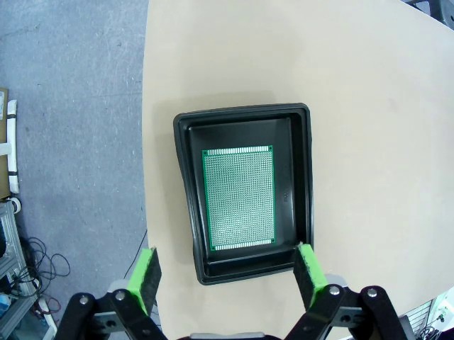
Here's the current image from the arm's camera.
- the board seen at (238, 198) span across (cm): 7.8
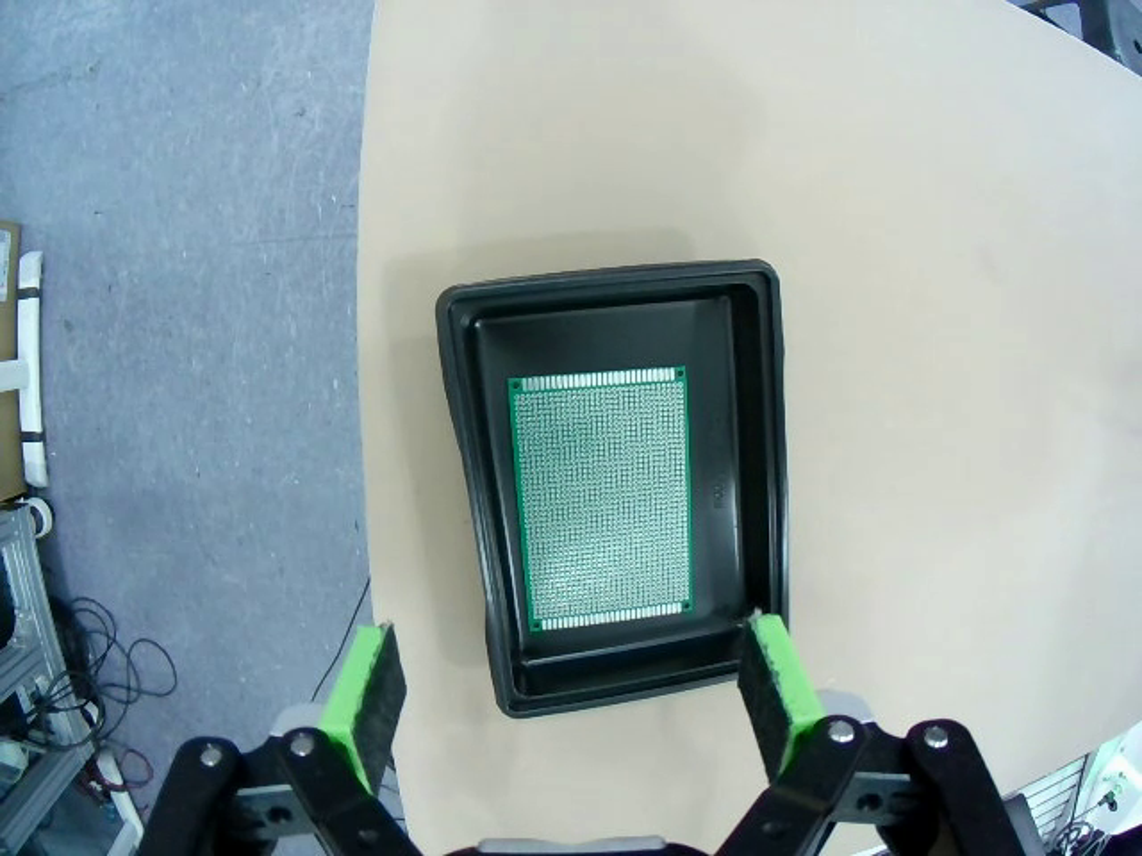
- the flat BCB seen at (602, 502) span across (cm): 7.8
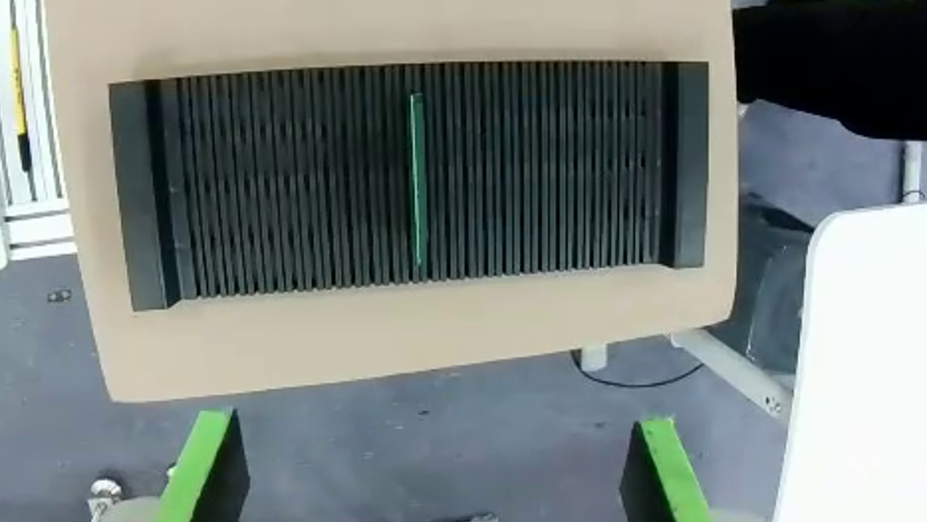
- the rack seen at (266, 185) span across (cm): 17.6
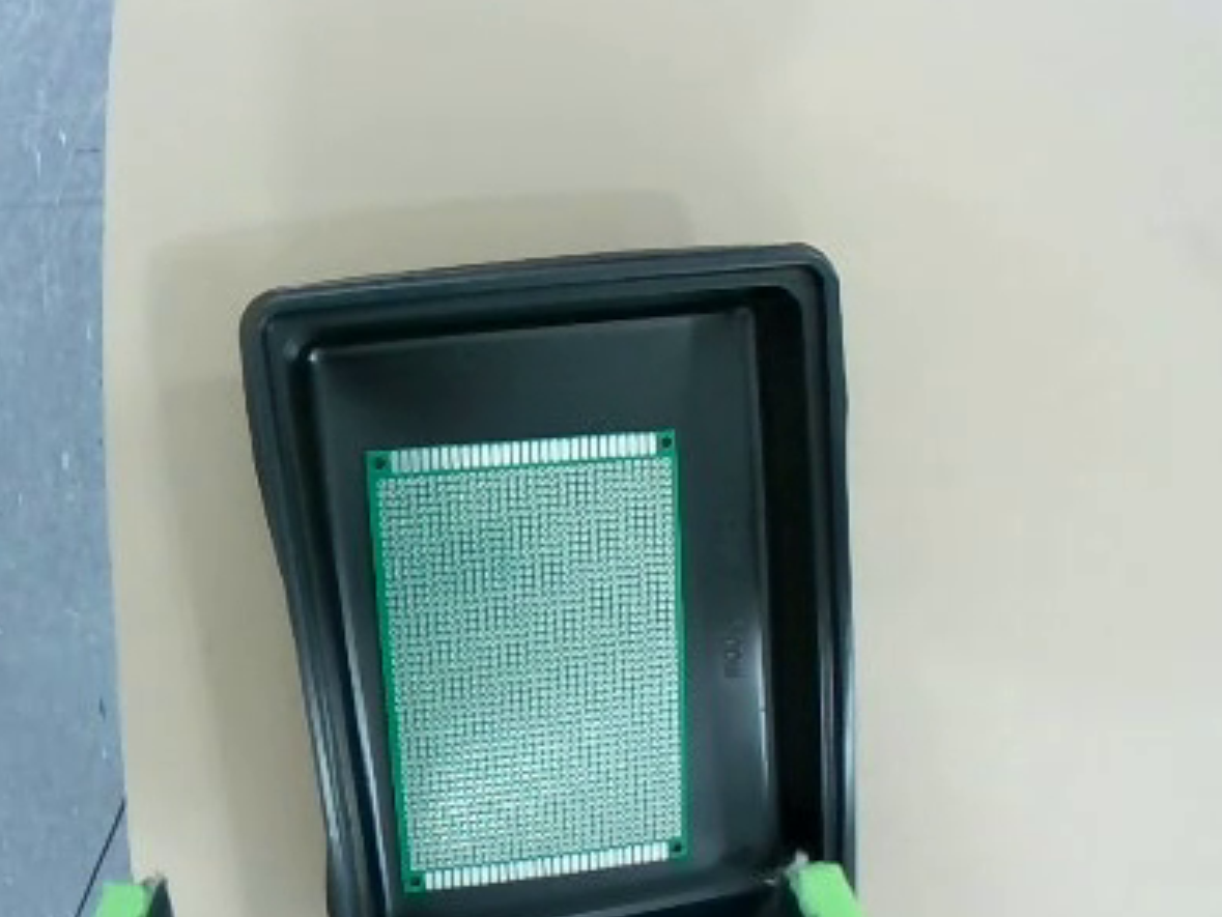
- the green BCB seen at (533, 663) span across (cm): 7.8
